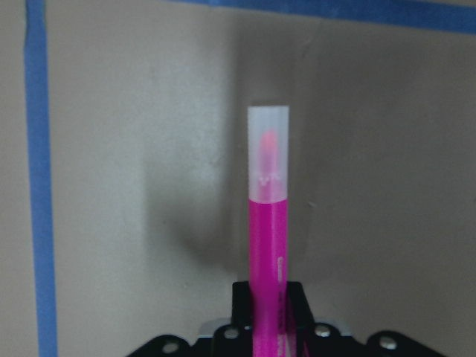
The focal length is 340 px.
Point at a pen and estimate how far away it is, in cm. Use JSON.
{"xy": [266, 120], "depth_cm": 14.1}
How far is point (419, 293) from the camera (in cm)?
17.0
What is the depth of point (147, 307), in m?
0.17
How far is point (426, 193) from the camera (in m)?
0.16
